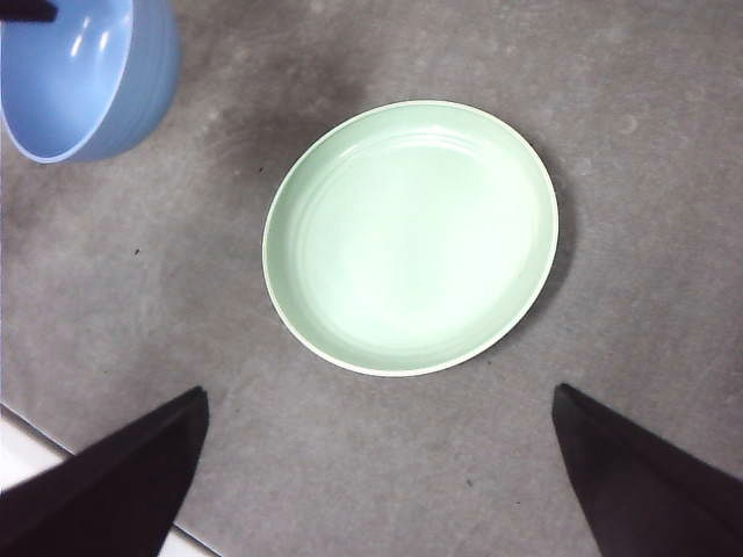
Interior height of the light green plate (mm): 20
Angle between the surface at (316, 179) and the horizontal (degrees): 41
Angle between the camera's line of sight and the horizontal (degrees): 64
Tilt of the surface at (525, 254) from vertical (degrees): 59
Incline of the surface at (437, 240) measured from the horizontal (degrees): 1
